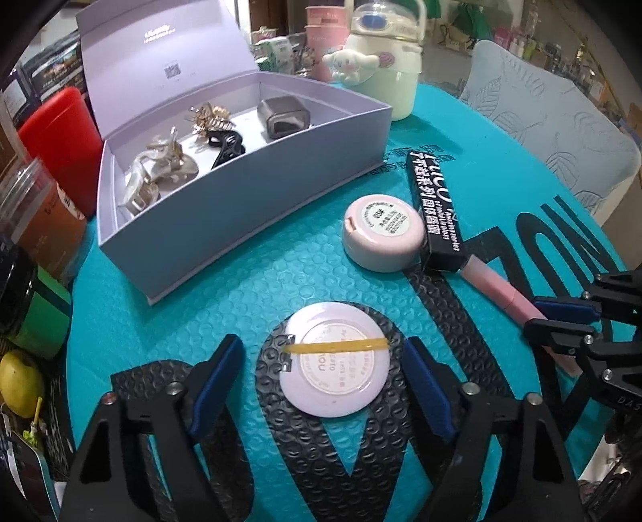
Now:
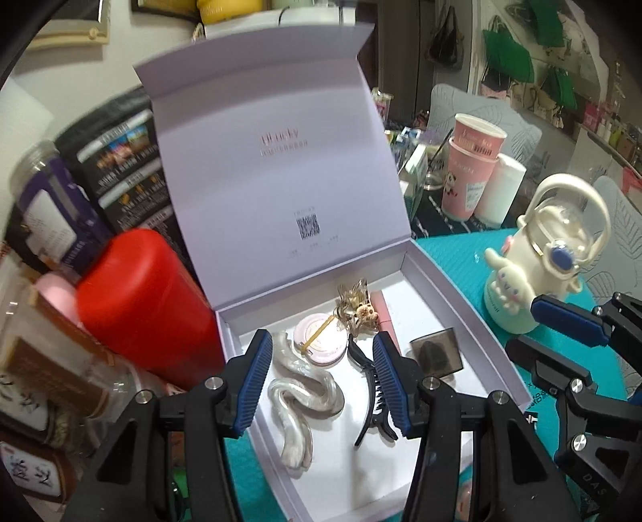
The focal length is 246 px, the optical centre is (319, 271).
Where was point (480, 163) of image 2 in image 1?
[330, 30]
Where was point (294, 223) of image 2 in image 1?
[162, 71]
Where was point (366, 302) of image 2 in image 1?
[215, 108]
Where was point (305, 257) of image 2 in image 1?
[170, 89]
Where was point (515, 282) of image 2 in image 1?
[344, 56]
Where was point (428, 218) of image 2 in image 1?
hidden
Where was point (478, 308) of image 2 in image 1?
hidden
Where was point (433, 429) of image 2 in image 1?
on the gripper
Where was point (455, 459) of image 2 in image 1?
on the gripper
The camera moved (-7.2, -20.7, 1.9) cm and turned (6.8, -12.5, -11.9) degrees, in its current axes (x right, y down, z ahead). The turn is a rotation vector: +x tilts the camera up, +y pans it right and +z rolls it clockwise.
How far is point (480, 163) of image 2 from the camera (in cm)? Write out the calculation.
In image 1: (330, 30)
Lens distortion: too large to triangulate
Depth ≈ 27.8 cm
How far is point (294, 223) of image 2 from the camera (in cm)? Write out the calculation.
In image 1: (162, 71)
Lens distortion: too large to triangulate
Depth ≈ 21.9 cm
